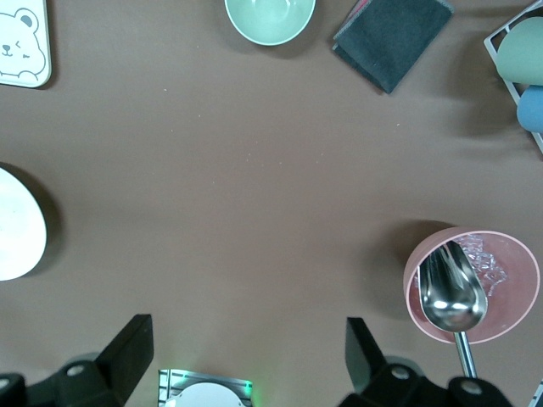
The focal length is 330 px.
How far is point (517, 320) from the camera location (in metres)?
0.518

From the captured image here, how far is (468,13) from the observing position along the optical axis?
473mm

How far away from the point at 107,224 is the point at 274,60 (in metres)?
0.406

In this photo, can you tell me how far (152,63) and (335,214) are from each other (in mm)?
384

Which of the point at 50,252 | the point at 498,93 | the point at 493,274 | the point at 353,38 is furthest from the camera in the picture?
the point at 50,252

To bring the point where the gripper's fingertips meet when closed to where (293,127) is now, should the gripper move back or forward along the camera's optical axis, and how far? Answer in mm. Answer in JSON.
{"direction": "forward", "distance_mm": 365}

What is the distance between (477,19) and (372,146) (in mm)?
230

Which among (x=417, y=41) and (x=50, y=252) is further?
(x=50, y=252)

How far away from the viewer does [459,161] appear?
21.05 inches

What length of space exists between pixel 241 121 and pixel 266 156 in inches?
2.73

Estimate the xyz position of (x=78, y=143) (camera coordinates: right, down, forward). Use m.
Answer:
(-0.329, -0.103, 0.549)

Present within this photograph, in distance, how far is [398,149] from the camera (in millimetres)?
533

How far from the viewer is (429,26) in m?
0.470

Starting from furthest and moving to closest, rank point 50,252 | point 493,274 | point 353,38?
1. point 50,252
2. point 493,274
3. point 353,38

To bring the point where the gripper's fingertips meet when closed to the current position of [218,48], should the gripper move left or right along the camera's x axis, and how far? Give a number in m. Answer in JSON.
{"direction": "left", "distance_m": 0.073}

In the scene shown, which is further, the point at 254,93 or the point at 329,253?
the point at 329,253

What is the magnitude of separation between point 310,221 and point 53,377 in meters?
0.492

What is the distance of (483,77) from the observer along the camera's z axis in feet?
1.628

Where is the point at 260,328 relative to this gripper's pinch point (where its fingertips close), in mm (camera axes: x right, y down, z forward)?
(-16, 184, 481)

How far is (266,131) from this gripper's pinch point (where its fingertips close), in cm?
40.9

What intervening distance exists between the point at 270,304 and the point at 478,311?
0.347 meters

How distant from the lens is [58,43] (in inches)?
19.83

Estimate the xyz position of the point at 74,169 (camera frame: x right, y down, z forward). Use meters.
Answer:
(-0.345, -0.062, 0.563)

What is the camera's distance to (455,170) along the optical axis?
540mm

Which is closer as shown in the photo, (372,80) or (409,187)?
(372,80)

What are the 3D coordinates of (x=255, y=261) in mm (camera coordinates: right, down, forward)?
(-33, 104, 602)

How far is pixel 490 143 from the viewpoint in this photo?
524 mm
